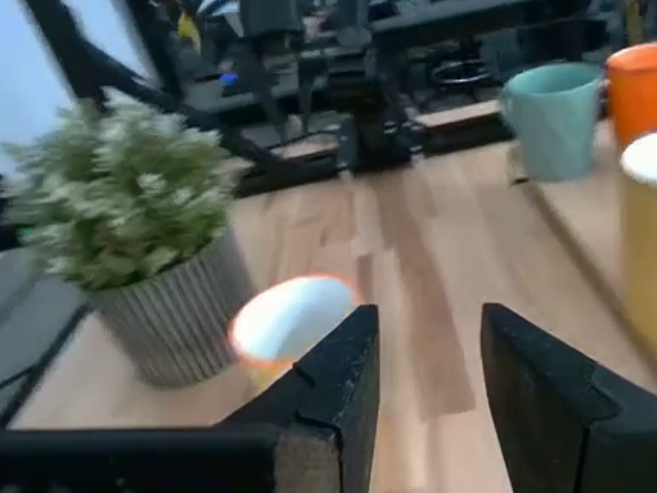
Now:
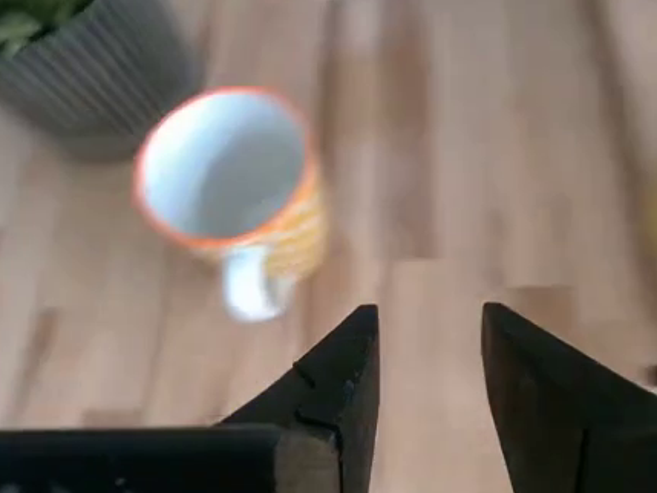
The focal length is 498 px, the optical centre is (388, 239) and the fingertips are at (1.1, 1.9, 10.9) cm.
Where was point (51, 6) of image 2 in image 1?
[183, 244]
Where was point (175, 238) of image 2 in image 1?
[262, 360]
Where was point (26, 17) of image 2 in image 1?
[167, 251]
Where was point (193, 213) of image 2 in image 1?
[275, 356]
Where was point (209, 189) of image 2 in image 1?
[285, 346]
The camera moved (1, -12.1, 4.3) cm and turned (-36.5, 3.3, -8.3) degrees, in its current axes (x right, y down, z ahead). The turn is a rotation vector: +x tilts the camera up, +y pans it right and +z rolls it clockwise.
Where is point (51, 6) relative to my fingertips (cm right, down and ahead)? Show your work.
Match in image 1: (183, 244)
Lens distortion: small
Corrected for the turn = (183, 244) rotated by (36.5, -3.3, 8.3) degrees = (117, -174)
Disparity in y = -174 − 6 = -180 px
Pixels from centre = -174 − 239 = -413 px
Depth = (focal length × move down − pixels from centre × move ahead) ÷ disparity = (498 × (-12.1) − (-413) × 4.3) ÷ (-180) = (-6025.8 − (-1775.9)) ÷ (-180) = -4249.9 ÷ (-180) = 23.6 cm
Right of the camera ≈ -16.3 cm
Down from the camera ≈ -11.2 cm
From the fingertips = (right, down, depth) − fingertips = (-16.3, -11.2, 23.6) − (1.1, 1.9, 10.9) = (-17.4, -13.1, 12.7) cm
Would closing now pinch that exact spot? no
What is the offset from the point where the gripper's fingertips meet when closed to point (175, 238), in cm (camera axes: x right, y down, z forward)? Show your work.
Match in image 1: (262, 360)
Lens distortion: small
Corrected for the turn = (262, 360) rotated by (36.5, -3.3, 8.3) degrees = (228, 5)
Disparity in y = 5 − 238 = -233 px
Pixels from centre = 5 − 239 = -234 px
Depth = (focal length × move down − pixels from centre × move ahead) ÷ disparity = (498 × (-12.1) − (-234) × 4.3) ÷ (-233) = (-6025.8 − (-1006.2)) ÷ (-233) = -5019.6 ÷ (-233) = 21.5 cm
Right of the camera = (x − centre x) × depth ÷ focal length = (175 − 388) × 21.5 ÷ 498 = -9.2 cm
Down from the camera = (y − centre y) × depth ÷ focal length = (238 − 239) × 21.5 ÷ 498 = 0.0 cm
From the fingertips = (right, down, depth) − fingertips = (-9.2, 0.0, 21.5) − (1.1, 1.9, 10.9) = (-10.3, -1.9, 10.6) cm
Would closing now pinch that exact spot? no
